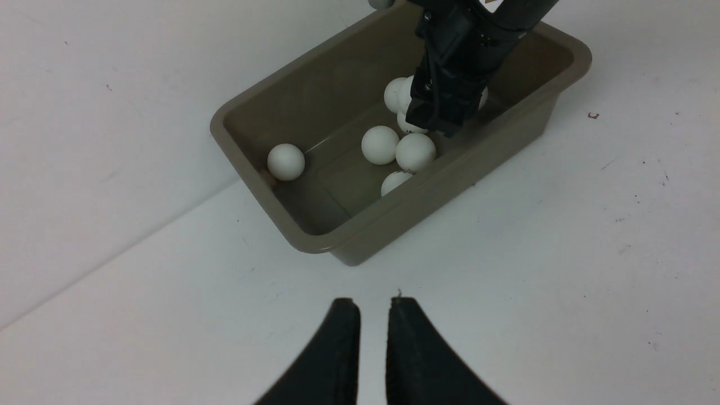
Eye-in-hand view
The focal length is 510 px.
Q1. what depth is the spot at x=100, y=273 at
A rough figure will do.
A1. ~542 millimeters

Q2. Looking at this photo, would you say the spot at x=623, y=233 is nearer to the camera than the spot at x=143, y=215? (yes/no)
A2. yes

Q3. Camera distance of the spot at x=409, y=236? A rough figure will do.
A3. ~473 millimeters

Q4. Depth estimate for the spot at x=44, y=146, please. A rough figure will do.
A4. ~444 millimeters

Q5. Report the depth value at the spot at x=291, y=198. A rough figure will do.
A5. ~539 millimeters

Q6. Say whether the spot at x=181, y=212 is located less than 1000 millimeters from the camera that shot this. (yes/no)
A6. yes

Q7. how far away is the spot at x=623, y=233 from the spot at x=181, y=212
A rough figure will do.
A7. ~440 millimeters

